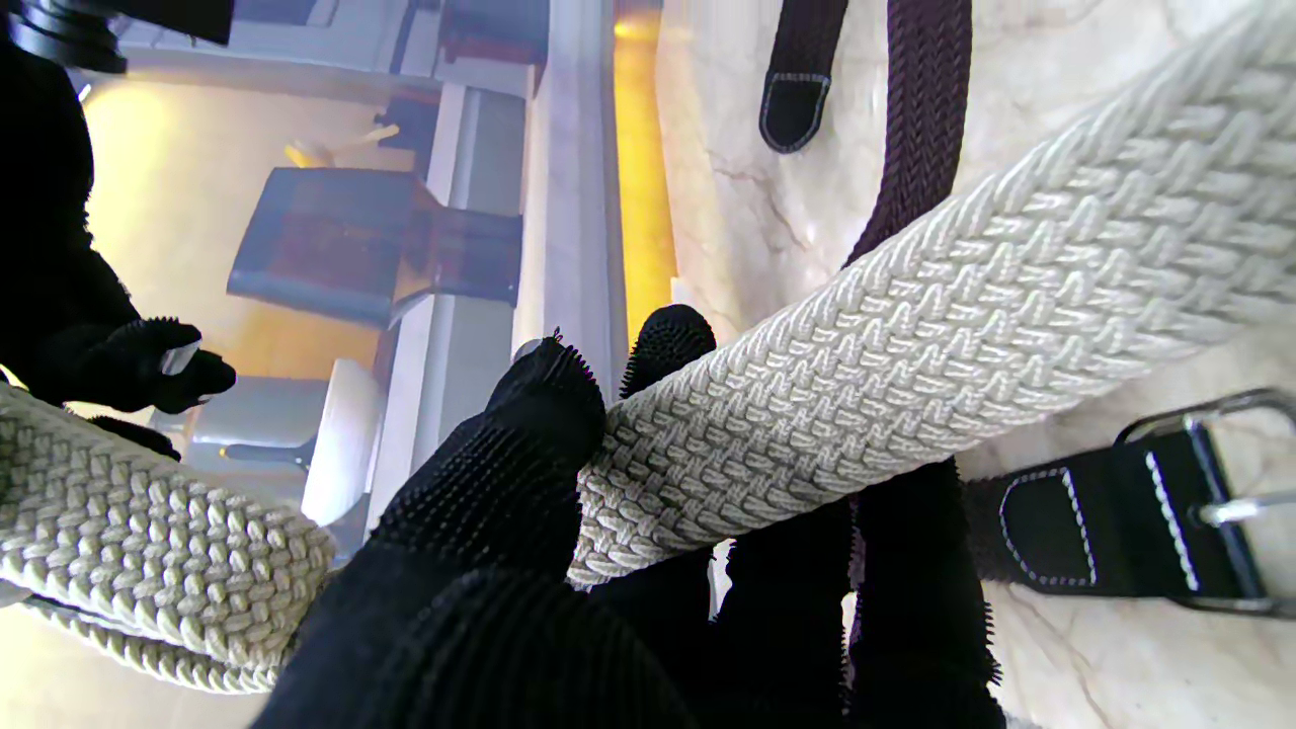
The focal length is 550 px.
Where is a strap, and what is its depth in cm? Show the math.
Position in the image: (1086, 524)
Opposite edges: (1090, 452), (1124, 597)
Size in the image = √((1124 - 1090)² + (597 - 452)²) = 149 px
Actual size ≈ 3.3 cm
Depth = focal length · actual size / size in the image = 550 · 3.3 / 149 = 12.2 cm
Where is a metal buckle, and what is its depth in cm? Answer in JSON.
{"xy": [1226, 512], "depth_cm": 10.8}
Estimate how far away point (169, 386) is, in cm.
15.0
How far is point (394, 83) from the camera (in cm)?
65.1
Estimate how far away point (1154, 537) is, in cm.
11.8
